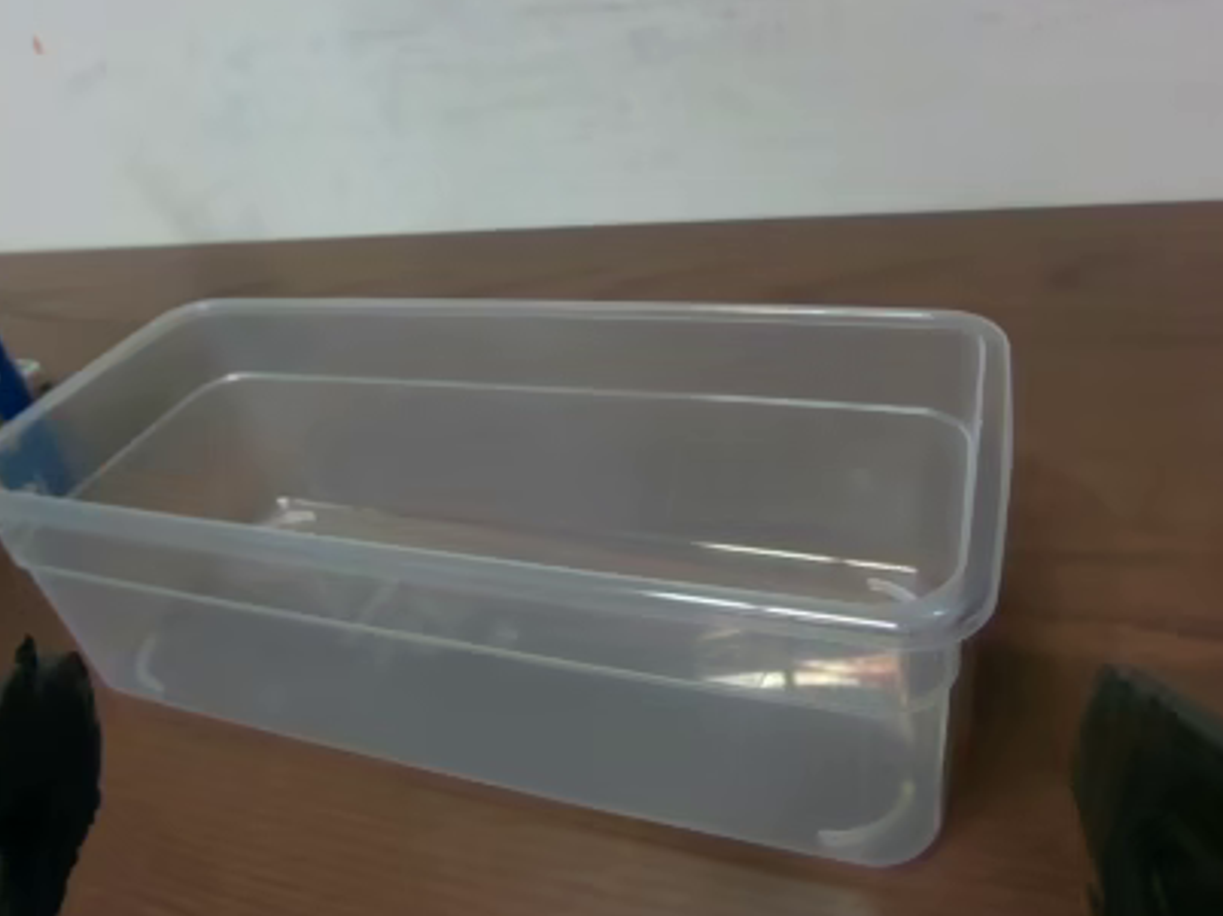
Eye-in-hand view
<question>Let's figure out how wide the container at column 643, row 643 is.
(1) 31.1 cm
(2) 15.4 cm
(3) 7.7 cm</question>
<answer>2</answer>
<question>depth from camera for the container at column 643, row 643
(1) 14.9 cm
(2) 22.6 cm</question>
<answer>2</answer>
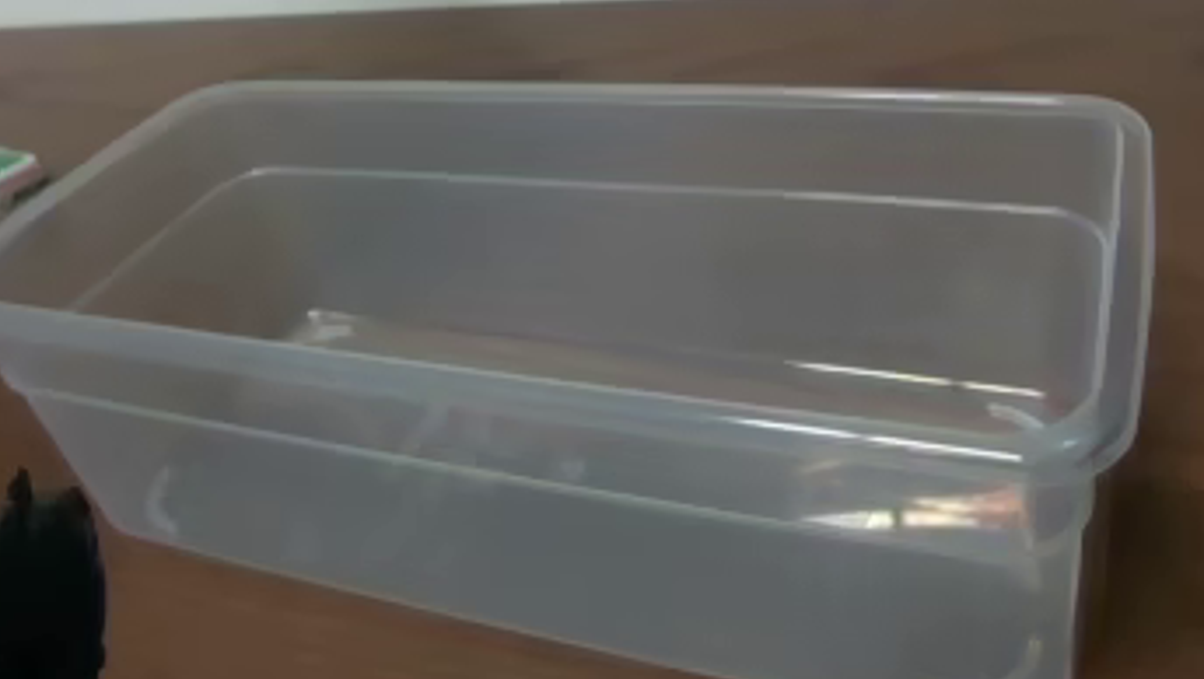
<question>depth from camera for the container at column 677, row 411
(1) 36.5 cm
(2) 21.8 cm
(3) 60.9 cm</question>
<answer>2</answer>
